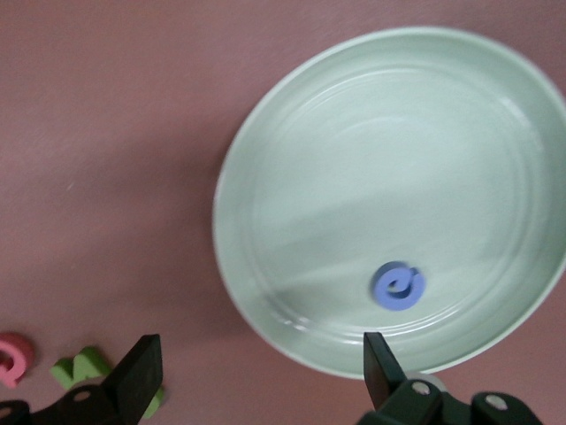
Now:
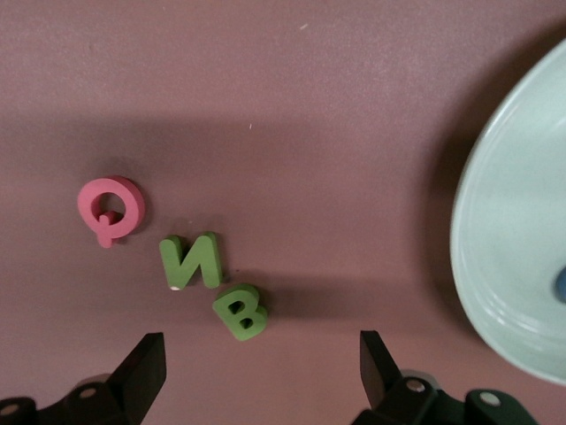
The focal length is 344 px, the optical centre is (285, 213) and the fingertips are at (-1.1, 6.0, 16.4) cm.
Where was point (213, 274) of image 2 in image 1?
[99, 377]
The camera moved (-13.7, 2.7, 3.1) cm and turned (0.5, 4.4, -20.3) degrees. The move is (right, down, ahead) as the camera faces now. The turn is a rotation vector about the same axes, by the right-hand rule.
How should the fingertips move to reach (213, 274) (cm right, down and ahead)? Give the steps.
Match in image 1: (99, 377)
Lens distortion: small
Corrected for the turn = (99, 377) rotated by (-0.5, -4.4, 20.3) degrees = (13, 306)
Parallax in x = 13 - 213 = -200 px
Pixels from centre = 13 - 285 = -272 px
Depth = (focal length * move right - pixels from centre * move ahead) / parallax = (344 * (-13.7) - (-272) * 3.1) / (-200) = (-4712.8 - (-843.2)) / (-200) = -3869.6 / (-200) = 19.3 cm
Right of the camera = (x - centre x) * depth / focal length = (213 - 285) * 19.3 / 344 = -4.0 cm
Down from the camera = (y - centre y) * depth / focal length = (274 - 213) * 19.3 / 344 = 3.4 cm
Offset = (right, down, depth) - fingertips = (-4.0, 3.4, 19.3) - (-1.1, 6.0, 16.4) = (-2.9, -2.6, 2.9) cm
Would closing now pinch that exact spot? no
